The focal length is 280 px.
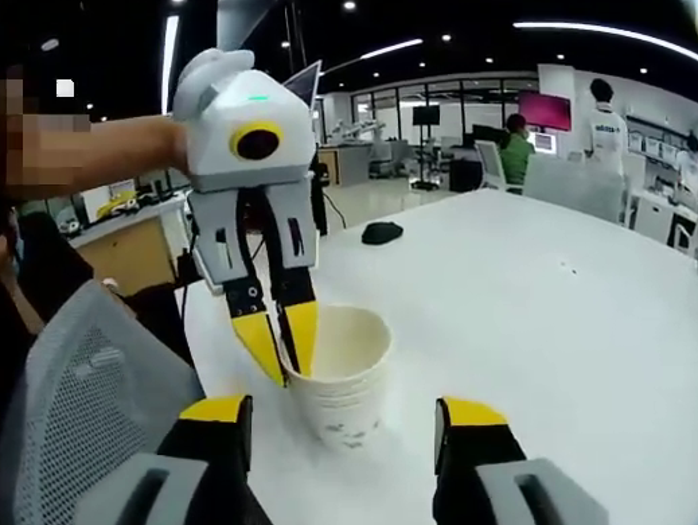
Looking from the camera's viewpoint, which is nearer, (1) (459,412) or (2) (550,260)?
(1) (459,412)

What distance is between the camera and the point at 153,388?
0.706ft

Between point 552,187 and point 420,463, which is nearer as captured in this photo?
point 420,463

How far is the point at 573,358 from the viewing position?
9.97 inches

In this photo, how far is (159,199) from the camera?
1611mm

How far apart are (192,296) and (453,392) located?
1.456ft

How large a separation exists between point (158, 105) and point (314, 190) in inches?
226.24

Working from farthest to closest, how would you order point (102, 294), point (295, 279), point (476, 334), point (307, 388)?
1. point (476, 334)
2. point (102, 294)
3. point (295, 279)
4. point (307, 388)

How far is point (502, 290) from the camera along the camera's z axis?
40.9 cm

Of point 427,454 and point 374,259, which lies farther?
point 374,259

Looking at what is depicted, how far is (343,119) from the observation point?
5.384 metres

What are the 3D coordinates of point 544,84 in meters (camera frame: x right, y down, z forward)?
(3.150, -2.844, 3.057)

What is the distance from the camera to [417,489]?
0.537ft

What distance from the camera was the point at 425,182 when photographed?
4.535m

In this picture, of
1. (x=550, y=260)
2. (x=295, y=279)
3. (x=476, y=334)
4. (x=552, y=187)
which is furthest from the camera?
(x=552, y=187)

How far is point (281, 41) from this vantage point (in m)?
3.287

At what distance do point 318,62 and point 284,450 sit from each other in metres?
0.636

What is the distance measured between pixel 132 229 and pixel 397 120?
516.9cm

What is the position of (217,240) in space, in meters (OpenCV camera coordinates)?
(-0.082, -0.014, 0.162)

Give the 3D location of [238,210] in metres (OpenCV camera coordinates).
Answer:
(-0.073, -0.034, 0.175)

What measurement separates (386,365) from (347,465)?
0.111 metres

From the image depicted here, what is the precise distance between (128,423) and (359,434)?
0.198m

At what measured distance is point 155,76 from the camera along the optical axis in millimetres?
3033
